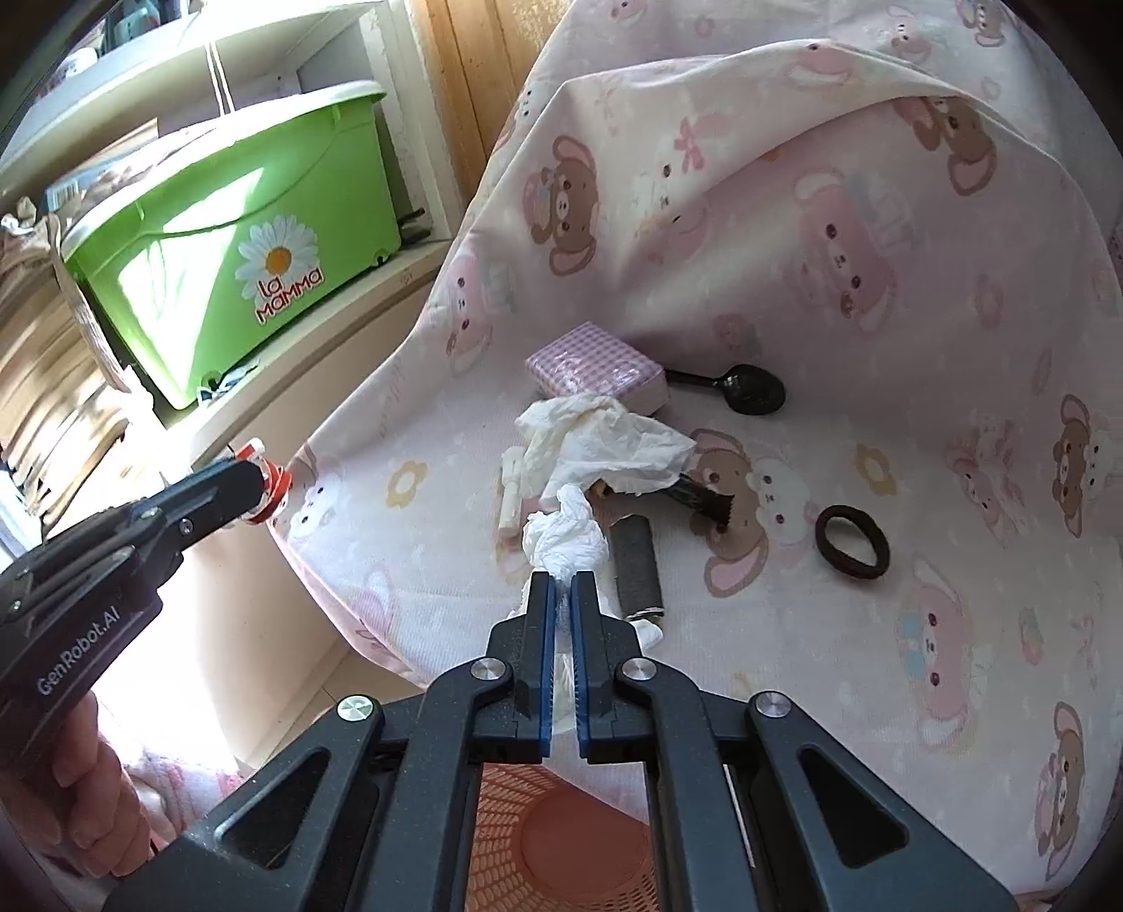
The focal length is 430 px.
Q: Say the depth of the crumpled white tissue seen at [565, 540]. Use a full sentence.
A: From the viewpoint of this photo, the crumpled white tissue seen at [565, 540] is 0.140 m away.
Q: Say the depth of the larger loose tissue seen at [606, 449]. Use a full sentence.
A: From the viewpoint of this photo, the larger loose tissue seen at [606, 449] is 0.187 m away.
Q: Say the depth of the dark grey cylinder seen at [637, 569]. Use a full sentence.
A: From the viewpoint of this photo, the dark grey cylinder seen at [637, 569] is 0.169 m away.
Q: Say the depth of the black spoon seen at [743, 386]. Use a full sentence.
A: From the viewpoint of this photo, the black spoon seen at [743, 386] is 0.231 m away.
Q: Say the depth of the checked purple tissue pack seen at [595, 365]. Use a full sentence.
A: From the viewpoint of this photo, the checked purple tissue pack seen at [595, 365] is 0.234 m away.
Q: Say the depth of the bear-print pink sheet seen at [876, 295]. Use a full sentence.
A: From the viewpoint of this photo, the bear-print pink sheet seen at [876, 295] is 0.159 m away.
